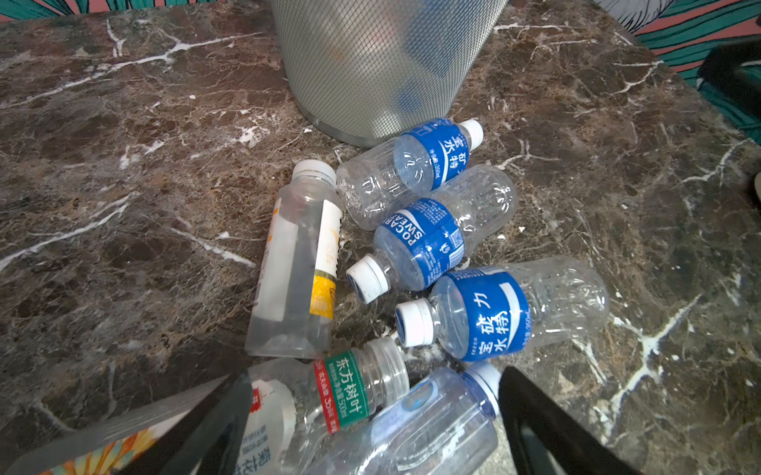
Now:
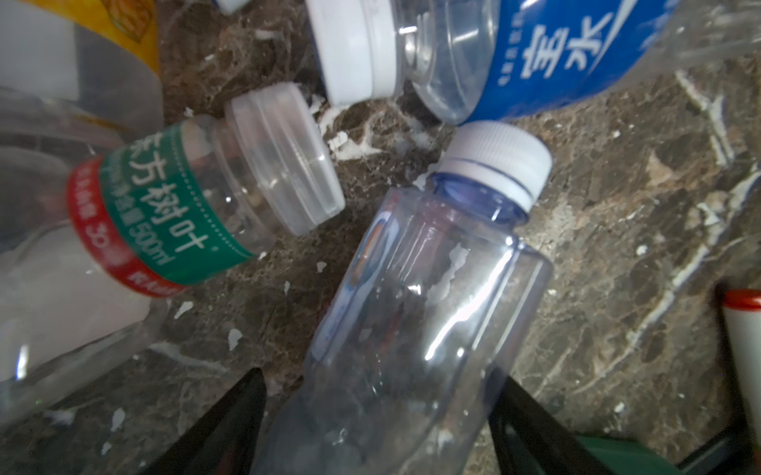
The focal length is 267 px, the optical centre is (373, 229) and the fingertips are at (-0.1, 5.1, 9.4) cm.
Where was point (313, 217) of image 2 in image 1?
[398, 395]
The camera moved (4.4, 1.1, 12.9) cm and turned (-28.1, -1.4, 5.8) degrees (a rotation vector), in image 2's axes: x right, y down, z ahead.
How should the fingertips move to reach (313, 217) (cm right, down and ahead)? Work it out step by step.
Same point in image 1: (398, 395)
Lens distortion: small
Without the rotation = (398, 395) rotated by (28.1, 1.4, -5.8) degrees = (409, 244)
Shift in x = 409 - 313 = 96 px
Pixels from centre = 409 - 373 = 36 px
Depth = (focal length * move right - pixels from centre * move ahead) / shift = (267 * 4.4 - 36 * 12.9) / 96 = (1174.8 - 464.4) / 96 = 710.4 / 96 = 7.4 cm
Right of the camera = (x - centre x) * depth / focal length = (313 - 373) * 7.4 / 267 = -1.7 cm
Down from the camera = (y - centre y) * depth / focal length = (217 - 229) * 7.4 / 267 = -0.3 cm
From the fingertips = (right, down, depth) - fingertips = (-1.7, -0.3, 7.4) - (-0.1, 5.1, 9.4) = (-1.6, -5.4, -2.0) cm
Between the fingers? no
